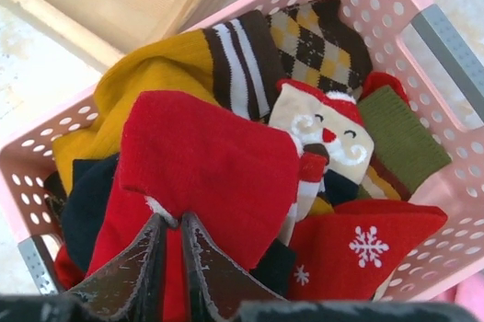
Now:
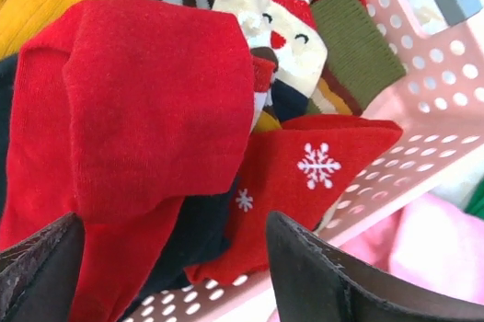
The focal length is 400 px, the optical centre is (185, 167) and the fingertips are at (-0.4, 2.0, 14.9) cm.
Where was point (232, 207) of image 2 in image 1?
[291, 280]
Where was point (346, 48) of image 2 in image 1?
[392, 139]
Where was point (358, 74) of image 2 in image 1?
[404, 161]
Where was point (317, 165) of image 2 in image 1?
[367, 245]
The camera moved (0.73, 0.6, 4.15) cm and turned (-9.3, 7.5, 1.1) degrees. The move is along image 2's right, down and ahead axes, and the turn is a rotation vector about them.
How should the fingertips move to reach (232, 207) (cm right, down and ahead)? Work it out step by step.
Match in image 1: (291, 280)
Lens distortion: small
With the camera's turn undone = (291, 280) rotated by (9.3, -7.5, -1.1) degrees = (235, 209)
Shift in x = 235 - 232 = 3 px, too small to triangulate
Depth by eye ≈ 20.8 cm
Right of the camera = (x - centre x) * depth / focal length = (232 - 185) * 20.8 / 400 = 2.4 cm
Down from the camera = (y - centre y) * depth / focal length = (207 - 167) * 20.8 / 400 = 2.1 cm
Offset = (right, down, depth) - fingertips = (2.4, 2.1, 20.8) - (-0.4, 2.0, 14.9) = (2.8, 0.1, 5.9) cm
Between the fingers? no
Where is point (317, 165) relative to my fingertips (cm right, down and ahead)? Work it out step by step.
Match in image 1: (367, 245)
Lens distortion: small, but the shift is too small to rely on once the turn is undone
Depth by eye ≈ 20.2 cm
Right of the camera = (x - centre x) * depth / focal length = (317 - 185) * 20.2 / 400 = 6.7 cm
Down from the camera = (y - centre y) * depth / focal length = (165 - 167) * 20.2 / 400 = -0.1 cm
Offset = (right, down, depth) - fingertips = (6.7, -0.1, 20.2) - (-0.4, 2.0, 14.9) = (7.1, -2.1, 5.3) cm
Between the fingers? no
